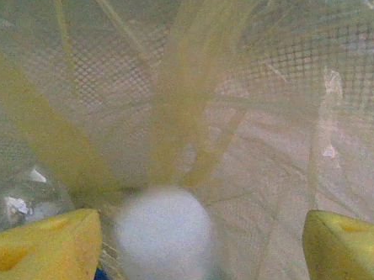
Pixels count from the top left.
lateral offset of the yellow-green bag at pixel (264, 73) from the gripper fingers in centimeters?
From here, 2.6 centimeters right.
Is the yellow-green bag at pixel (264, 73) beyond where the jaws end up after a 4 centimeters advance along their pointing direction? Answer yes or no.
Yes
I'm the arm. In my wrist camera, how far is the yellow-green bag at pixel (264, 73) above or below where I'm pointing in centimeters?
Target offset 2.3 centimeters up.
